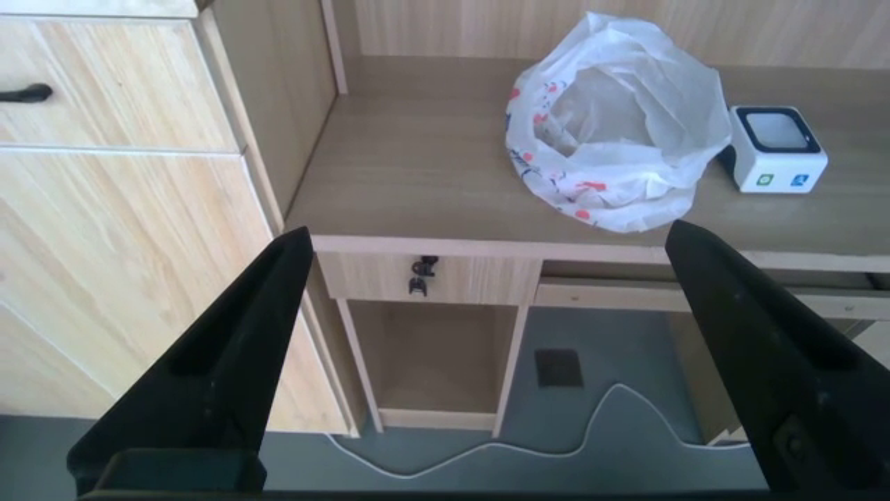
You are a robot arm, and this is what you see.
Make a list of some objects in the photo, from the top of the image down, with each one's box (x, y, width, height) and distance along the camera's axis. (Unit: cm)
1. light wooden cabinet: [0, 0, 364, 434]; 44.8 cm
2. white plastic bag: [506, 13, 225, 219]; 67.2 cm
3. small white box: [719, 106, 108, 87]; 57.6 cm
4. light wooden cabinet: [338, 299, 189, 137]; 103.6 cm

